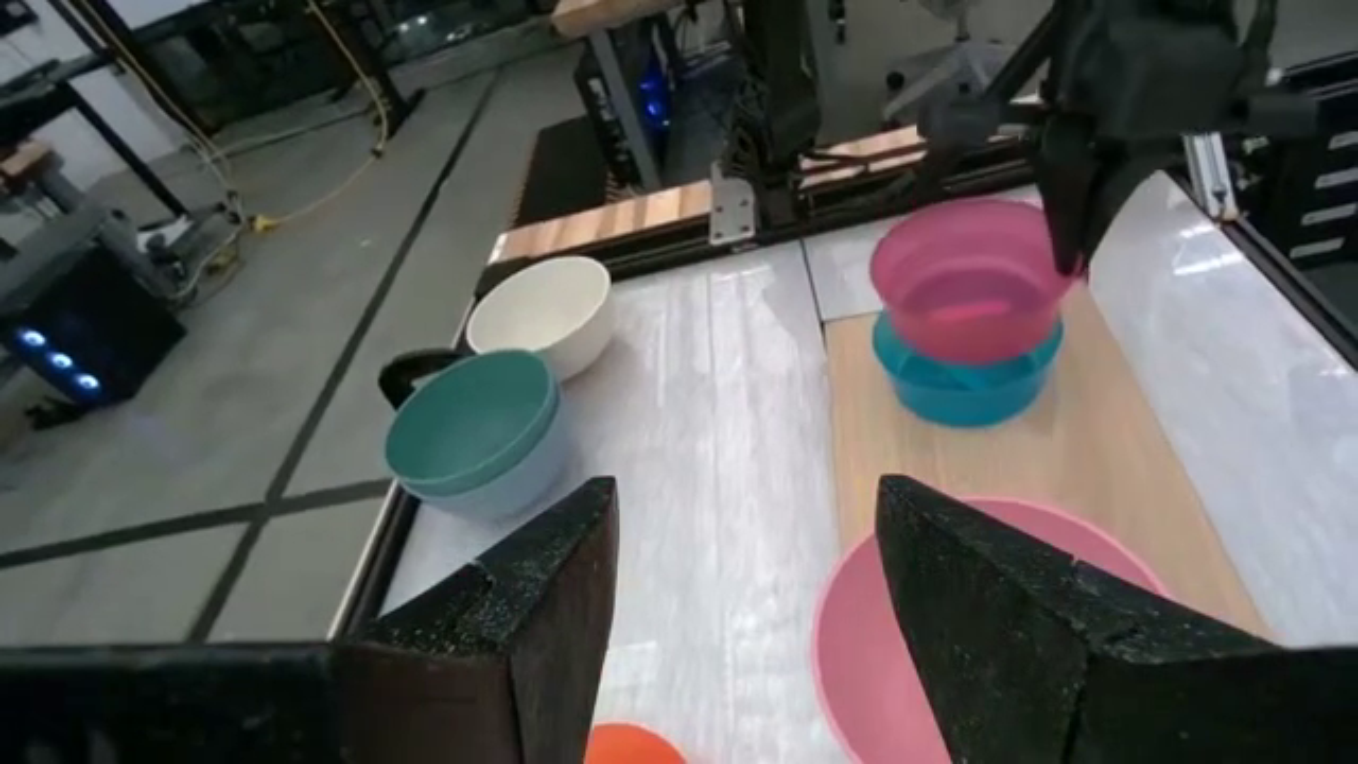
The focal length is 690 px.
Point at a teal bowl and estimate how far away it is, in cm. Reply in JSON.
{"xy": [474, 421], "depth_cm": 61.0}
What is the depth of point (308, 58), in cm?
367.9
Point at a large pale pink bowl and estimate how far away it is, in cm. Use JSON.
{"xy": [871, 688], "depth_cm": 30.4}
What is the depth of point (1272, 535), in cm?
37.4
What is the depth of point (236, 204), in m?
3.311
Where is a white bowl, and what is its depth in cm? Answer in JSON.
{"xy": [544, 315], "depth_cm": 72.1}
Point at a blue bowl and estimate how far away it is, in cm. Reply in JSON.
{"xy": [960, 395], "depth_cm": 42.3}
